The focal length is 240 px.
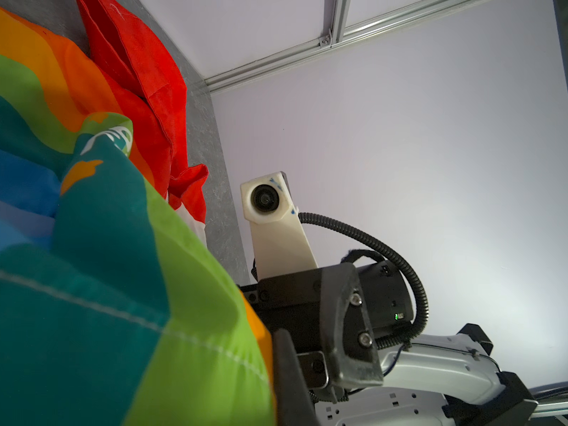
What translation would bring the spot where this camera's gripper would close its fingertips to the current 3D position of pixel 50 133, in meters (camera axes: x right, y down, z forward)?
(-0.174, -0.108, 0.077)

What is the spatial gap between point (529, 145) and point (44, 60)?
3.232ft

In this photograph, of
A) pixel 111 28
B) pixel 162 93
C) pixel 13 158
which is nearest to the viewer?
pixel 13 158

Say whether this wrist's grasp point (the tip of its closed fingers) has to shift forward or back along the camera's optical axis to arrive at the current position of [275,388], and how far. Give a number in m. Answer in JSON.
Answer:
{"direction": "back", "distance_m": 0.026}

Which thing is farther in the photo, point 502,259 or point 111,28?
point 502,259

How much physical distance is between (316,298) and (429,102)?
74.9 cm

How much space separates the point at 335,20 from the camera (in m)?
0.601

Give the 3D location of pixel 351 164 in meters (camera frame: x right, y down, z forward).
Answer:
(0.194, -0.131, 0.710)

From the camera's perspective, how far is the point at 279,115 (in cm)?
71.3

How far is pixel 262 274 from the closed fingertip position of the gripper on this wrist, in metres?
0.057

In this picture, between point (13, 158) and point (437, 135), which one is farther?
point (437, 135)

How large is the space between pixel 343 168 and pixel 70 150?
63.5cm

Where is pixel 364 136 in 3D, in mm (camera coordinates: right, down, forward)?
(229, -205, 706)

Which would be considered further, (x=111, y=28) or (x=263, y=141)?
(x=263, y=141)

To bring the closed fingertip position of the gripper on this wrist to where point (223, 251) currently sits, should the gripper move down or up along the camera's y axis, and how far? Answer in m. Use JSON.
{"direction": "down", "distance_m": 0.031}

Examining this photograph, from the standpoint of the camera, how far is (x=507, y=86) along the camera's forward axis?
0.681 m

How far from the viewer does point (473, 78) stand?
68.4 cm

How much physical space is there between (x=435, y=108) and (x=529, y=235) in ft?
1.336

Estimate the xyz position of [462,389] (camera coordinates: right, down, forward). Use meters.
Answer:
(0.204, 0.190, 0.294)

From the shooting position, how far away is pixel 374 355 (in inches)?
4.58

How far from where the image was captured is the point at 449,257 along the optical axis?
0.707 metres

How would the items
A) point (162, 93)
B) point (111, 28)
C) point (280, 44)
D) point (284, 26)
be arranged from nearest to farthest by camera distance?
point (111, 28), point (162, 93), point (284, 26), point (280, 44)

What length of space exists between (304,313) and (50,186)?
190 mm

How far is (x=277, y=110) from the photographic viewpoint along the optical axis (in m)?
0.713

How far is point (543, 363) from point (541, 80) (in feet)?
2.325

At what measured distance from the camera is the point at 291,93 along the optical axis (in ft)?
2.327

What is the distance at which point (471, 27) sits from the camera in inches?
26.67
